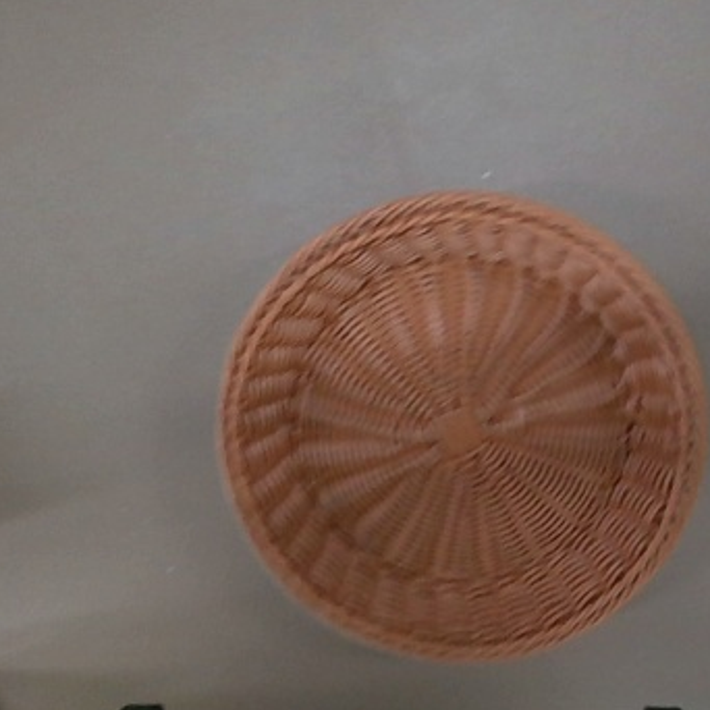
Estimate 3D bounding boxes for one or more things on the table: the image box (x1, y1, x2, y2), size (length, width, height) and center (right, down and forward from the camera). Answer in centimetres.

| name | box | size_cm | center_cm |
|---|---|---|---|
| brown wicker basket | [220, 193, 708, 660] | [28.2, 27.8, 5.8] | [6.9, 5.0, 50.1] |

